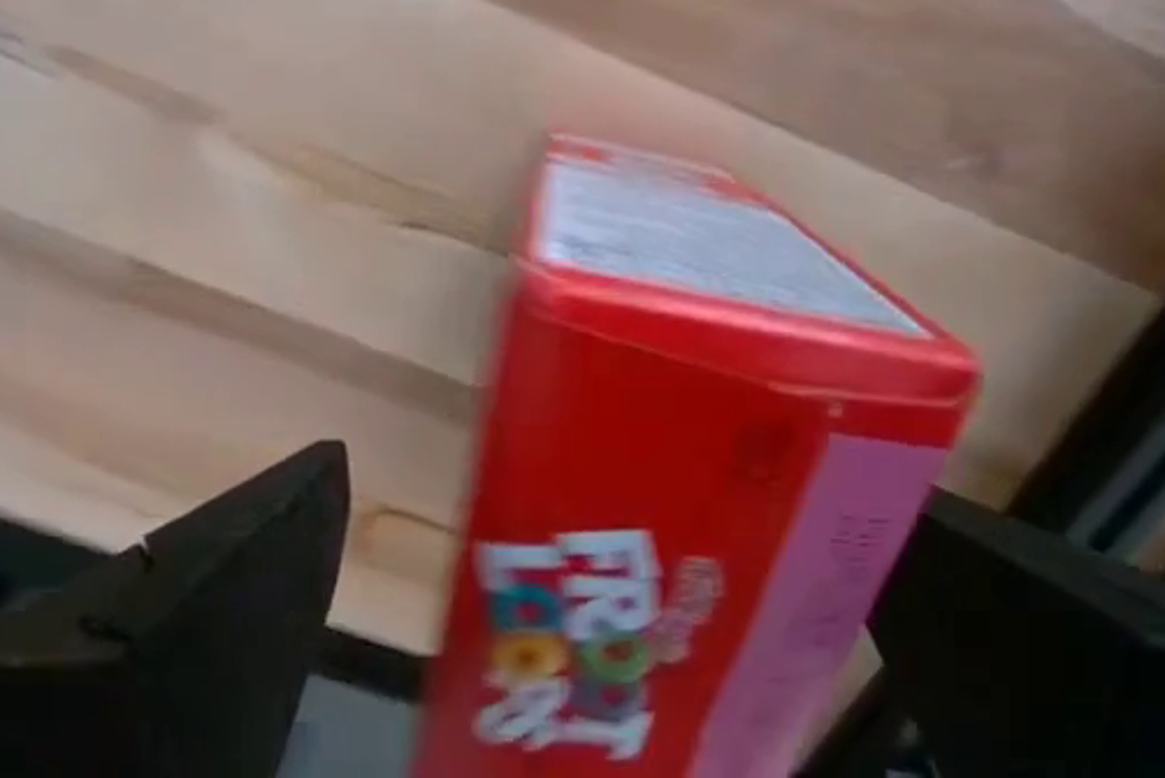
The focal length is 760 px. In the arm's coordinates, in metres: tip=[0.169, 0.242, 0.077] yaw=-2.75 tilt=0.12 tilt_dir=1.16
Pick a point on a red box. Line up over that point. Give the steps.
Red box: at (732, 395)
Spot straight below the gripper: (593, 490)
Error right in the picture ≈ 0.012 m
Error up in the picture ≈ 0.027 m
Picture right, in the arm's axes = (cos(yaw), sin(yaw)) = (cos(-2.75), sin(-2.75)) = (-0.924, -0.382)
Picture up, in the arm's axes = (-sin(yaw), cos(yaw)) = (0.382, -0.924)
Move = error right × picture right + error up × picture up = 0.012 × (-0.924, -0.382) + 0.027 × (0.382, -0.924) = (-0.001, -0.030) m
Target = tip + move = (0.169, 0.242) + (-0.001, -0.030) = (0.168, 0.212) m
Distance to move = √((-0.001)² + (-0.030)²) = 0.030 m
Lined up before the move (within 0.02 m)? 0.030 ≥ 0.02, so no
